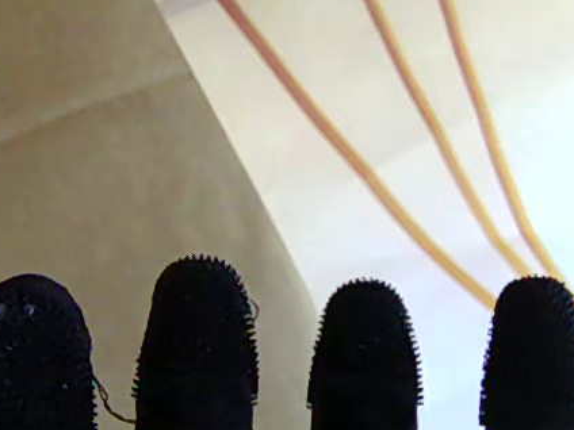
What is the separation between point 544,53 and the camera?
0.587 m

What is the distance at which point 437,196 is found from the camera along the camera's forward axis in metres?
0.552

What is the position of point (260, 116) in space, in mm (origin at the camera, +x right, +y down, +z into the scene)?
(-16, -67, 541)

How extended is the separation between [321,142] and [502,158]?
0.142 m

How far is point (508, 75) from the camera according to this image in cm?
57.9

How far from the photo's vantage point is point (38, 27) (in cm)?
25.2

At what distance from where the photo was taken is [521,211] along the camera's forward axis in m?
0.561

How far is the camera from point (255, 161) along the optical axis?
53.5cm

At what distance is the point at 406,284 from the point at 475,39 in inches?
7.75

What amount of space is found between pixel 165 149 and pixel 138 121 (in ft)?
0.040

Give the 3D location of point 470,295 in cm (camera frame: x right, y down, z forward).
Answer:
(13.6, 5.9, 53.3)

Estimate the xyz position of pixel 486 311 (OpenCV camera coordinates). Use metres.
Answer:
(0.146, 0.070, 0.526)

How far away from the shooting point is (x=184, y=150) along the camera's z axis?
254 millimetres

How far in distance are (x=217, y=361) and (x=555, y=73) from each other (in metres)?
0.548

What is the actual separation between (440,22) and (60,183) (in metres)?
0.406

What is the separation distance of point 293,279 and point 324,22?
0.344 meters

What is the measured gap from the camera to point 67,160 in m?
0.241

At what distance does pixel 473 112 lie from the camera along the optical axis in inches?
22.40
